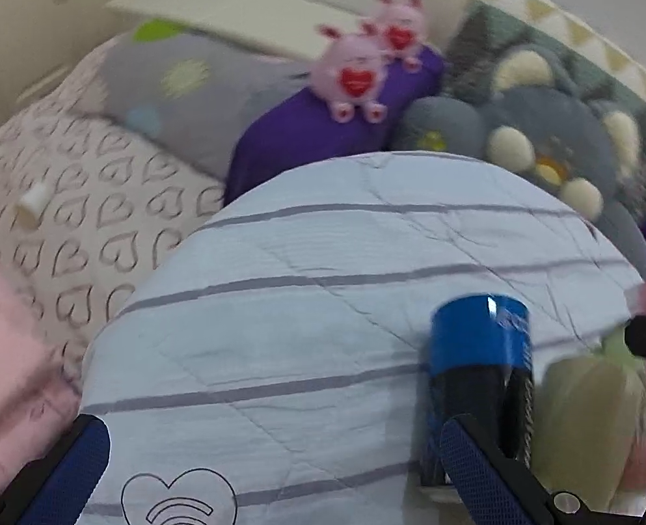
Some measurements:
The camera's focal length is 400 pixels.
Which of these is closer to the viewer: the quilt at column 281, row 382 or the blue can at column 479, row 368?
Pretty sure it's the blue can.
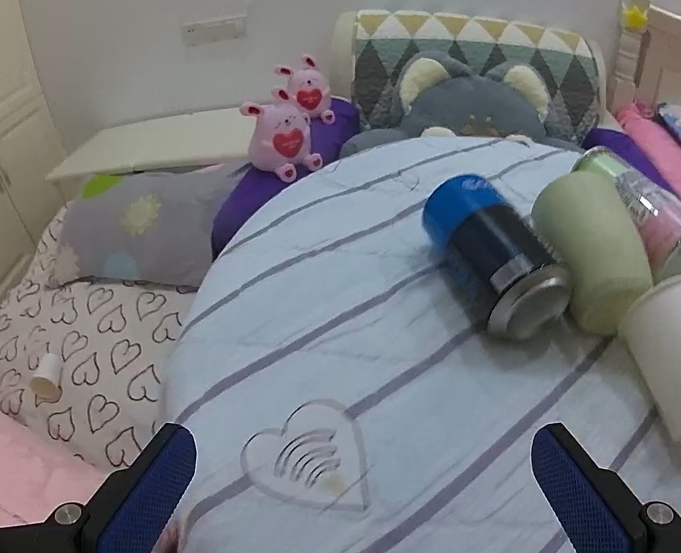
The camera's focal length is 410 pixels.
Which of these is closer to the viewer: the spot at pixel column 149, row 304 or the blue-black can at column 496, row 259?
Pretty sure it's the blue-black can at column 496, row 259.
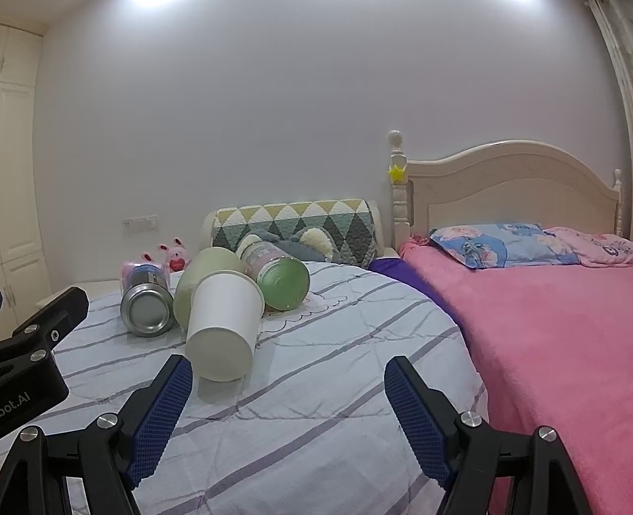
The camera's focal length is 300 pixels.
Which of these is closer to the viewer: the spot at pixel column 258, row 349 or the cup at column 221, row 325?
Pretty sure it's the cup at column 221, row 325.
